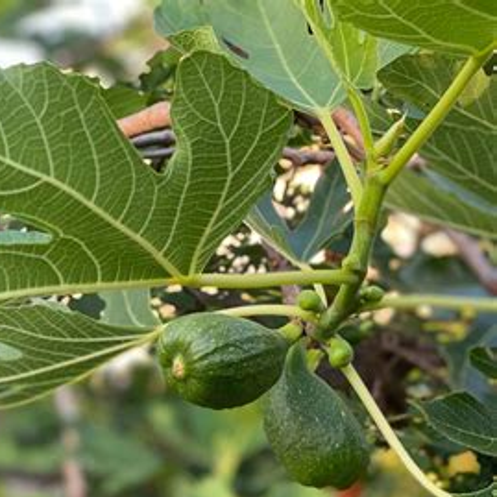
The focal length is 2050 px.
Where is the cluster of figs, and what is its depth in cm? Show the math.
Pixel: (281, 383)
Edges: (174, 320), (368, 462)
Apparent span = √((368 - 174)² + (462 - 320)²) = 240 px
True span ≈ 7.4 cm
Distance from the camera = focal length × true span / apparent span = 2050 × 7.4 / 240 = 63.2 cm
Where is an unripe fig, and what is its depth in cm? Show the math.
Pixel: (313, 427)
Edges: (287, 357), (342, 488)
Apparent span = √((342 - 287)² + (488 - 357)²) = 142 px
True span ≈ 4.4 cm
Distance from the camera = focal length × true span / apparent span = 2050 × 4.4 / 142 = 63.5 cm
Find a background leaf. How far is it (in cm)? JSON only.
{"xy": [26, 359], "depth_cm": 67.1}
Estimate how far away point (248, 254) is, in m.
0.752
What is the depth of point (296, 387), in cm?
63.7
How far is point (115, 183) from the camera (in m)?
0.610
